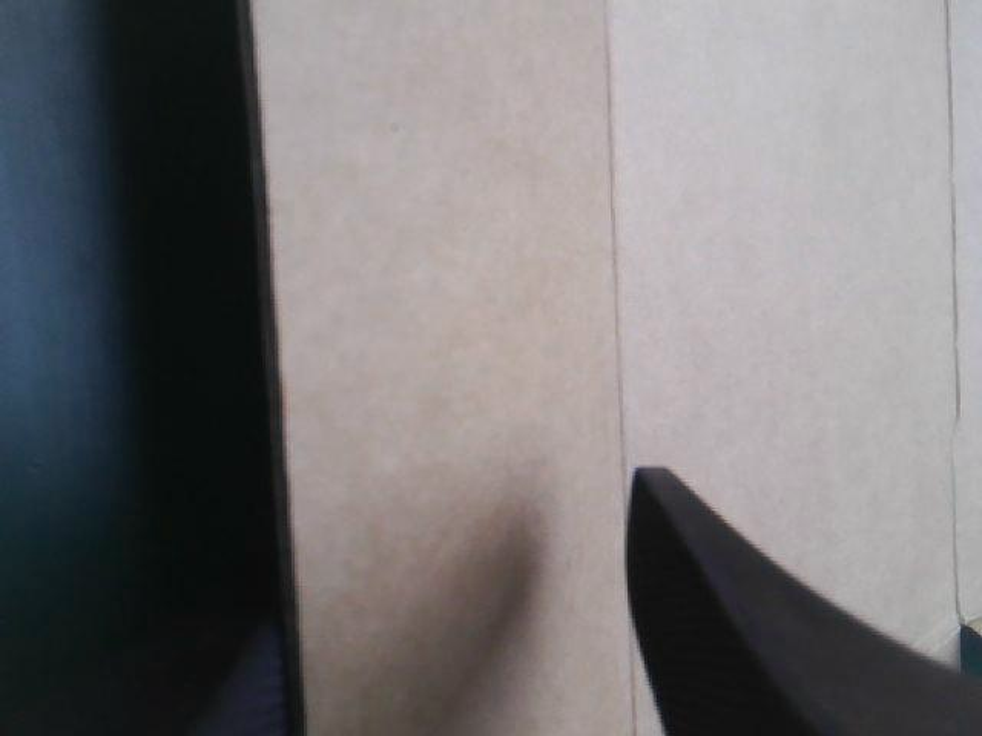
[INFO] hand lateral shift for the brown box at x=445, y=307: left 0.7 centimeters
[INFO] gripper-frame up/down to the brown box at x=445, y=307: up 3.8 centimeters
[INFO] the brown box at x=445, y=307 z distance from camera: 10.6 centimeters
